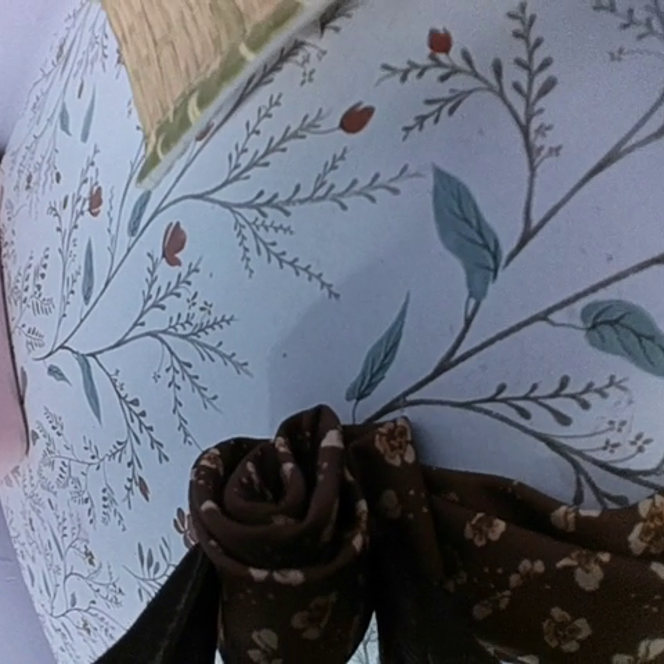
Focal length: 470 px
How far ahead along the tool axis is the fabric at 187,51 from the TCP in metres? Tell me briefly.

That'd be 0.067m.

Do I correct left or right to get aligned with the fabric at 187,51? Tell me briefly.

My answer: left.

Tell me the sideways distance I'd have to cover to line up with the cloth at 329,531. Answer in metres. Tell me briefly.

Just about 0.006m to the right.

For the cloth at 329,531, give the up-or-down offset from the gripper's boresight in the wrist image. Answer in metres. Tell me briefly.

0.019m up relative to the gripper axis.

